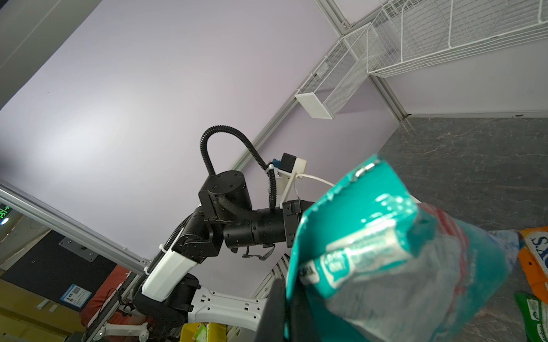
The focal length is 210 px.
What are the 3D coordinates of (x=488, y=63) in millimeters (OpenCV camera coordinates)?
(533, -251, 501)

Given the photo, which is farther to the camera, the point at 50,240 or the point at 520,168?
the point at 50,240

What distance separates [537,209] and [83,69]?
1.089m

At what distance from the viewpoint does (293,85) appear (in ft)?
2.456

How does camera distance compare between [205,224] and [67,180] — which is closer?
[205,224]

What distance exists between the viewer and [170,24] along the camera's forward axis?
62.9 cm

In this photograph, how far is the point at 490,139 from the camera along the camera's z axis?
1.725ft

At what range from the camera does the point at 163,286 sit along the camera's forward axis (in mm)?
452

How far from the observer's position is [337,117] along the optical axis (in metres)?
0.815

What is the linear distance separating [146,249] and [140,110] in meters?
0.427

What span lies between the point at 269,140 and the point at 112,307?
31.73 inches

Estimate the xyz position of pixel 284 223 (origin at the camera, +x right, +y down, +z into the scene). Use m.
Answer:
(0.017, 0.078, 0.344)

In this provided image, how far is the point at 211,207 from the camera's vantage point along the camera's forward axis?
1.109 feet

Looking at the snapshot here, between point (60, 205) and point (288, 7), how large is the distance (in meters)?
0.899

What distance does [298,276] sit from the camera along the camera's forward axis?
0.087 m

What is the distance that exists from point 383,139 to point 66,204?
1.117m

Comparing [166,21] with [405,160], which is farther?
[405,160]

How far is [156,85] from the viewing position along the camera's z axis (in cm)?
65.4

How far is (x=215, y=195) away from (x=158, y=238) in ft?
1.840

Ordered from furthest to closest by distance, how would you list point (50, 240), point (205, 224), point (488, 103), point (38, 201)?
point (50, 240), point (38, 201), point (488, 103), point (205, 224)

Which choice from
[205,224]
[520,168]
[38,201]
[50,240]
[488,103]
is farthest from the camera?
[50,240]

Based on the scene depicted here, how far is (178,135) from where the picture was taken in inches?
27.48
